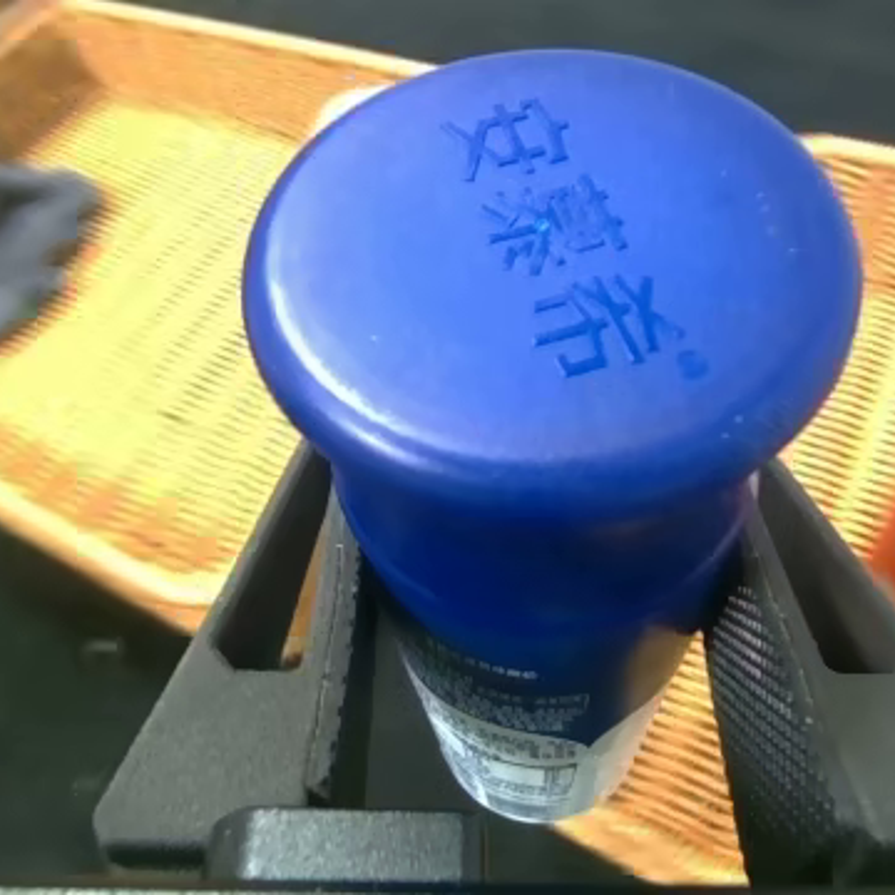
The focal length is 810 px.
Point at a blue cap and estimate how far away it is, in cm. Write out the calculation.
Location: (555, 272)
Edge pixels: (254, 232), (852, 332)
Apparent size = √((852 - 254)² + (332 - 232)²) = 606 px
Actual size ≈ 5.1 cm
Depth = focal length · actual size / apparent size = 810 · 5.1 / 606 = 6.8 cm
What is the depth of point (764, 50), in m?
0.499
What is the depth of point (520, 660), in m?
0.089
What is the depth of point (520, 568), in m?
0.070
